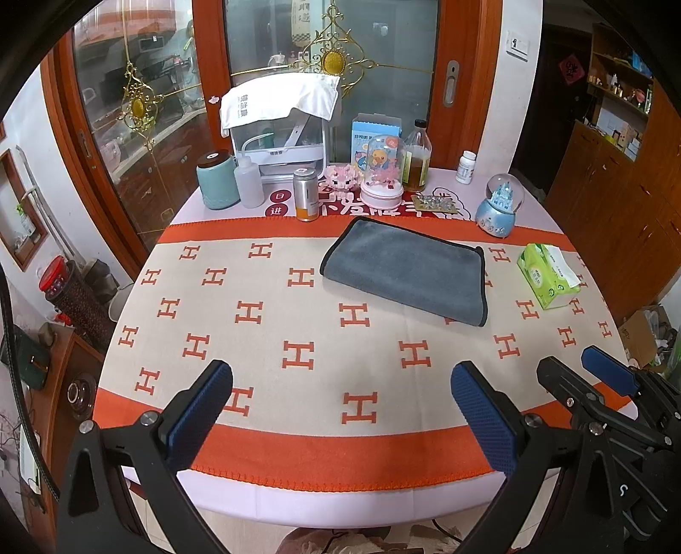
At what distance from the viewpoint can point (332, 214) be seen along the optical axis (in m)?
0.591

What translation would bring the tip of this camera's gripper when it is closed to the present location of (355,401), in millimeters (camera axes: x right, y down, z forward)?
(23, 120, 206)

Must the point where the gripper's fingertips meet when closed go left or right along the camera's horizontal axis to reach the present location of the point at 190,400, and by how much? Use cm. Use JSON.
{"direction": "left", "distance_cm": 5.4}

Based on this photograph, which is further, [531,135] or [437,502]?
[531,135]

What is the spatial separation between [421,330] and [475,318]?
95 mm

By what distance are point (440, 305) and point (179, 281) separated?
19.62 inches

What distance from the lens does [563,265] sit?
41.2 cm

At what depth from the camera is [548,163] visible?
2.032m

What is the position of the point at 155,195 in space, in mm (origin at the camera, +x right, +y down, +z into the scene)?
(-804, -405, 888)

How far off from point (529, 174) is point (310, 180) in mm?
3347

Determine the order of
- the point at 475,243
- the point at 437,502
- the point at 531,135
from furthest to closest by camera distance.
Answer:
the point at 531,135 > the point at 475,243 > the point at 437,502

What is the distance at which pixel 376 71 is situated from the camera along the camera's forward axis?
56.5 centimetres

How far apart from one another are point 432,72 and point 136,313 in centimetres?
99.4

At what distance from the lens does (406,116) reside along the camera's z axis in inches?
26.97

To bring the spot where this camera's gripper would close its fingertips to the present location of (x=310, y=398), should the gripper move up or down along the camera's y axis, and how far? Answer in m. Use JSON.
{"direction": "down", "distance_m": 0.117}

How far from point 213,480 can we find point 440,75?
3.453 feet

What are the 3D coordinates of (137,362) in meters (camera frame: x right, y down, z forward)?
(-0.360, 0.132, 0.354)

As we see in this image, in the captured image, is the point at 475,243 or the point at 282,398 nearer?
the point at 282,398

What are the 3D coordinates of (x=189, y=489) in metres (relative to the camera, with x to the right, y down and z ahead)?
(-0.209, 0.281, 0.239)

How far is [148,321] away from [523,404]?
680mm

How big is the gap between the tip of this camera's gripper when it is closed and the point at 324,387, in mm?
243

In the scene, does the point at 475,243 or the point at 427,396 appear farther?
the point at 475,243

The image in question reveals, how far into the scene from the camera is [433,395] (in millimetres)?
338

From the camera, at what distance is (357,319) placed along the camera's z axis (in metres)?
0.419

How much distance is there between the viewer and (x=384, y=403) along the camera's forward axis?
33.4cm

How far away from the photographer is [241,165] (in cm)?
53.8

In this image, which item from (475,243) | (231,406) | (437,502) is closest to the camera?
(437,502)
